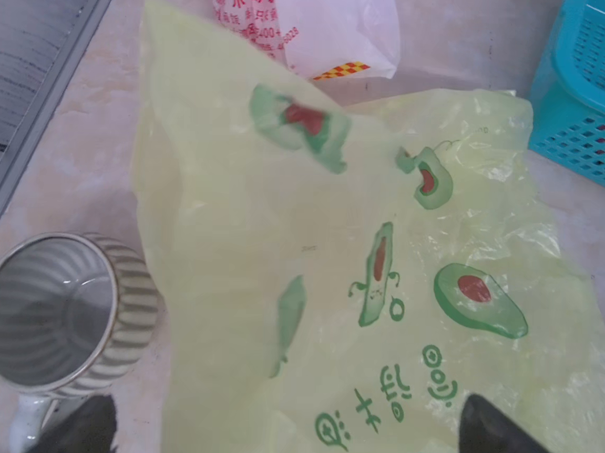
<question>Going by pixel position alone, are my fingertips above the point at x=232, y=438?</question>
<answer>Yes.</answer>
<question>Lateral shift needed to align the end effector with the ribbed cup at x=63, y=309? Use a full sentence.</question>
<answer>The lateral offset of the ribbed cup at x=63, y=309 from the gripper fingertips is 15.3 cm to the left.</answer>
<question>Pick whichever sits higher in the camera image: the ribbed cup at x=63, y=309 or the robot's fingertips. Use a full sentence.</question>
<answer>The ribbed cup at x=63, y=309 is higher in the camera image.</answer>
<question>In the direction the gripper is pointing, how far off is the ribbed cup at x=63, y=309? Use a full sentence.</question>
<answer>Looking down the gripper's axis, the fingertips are behind the ribbed cup at x=63, y=309 by 13.6 cm.</answer>
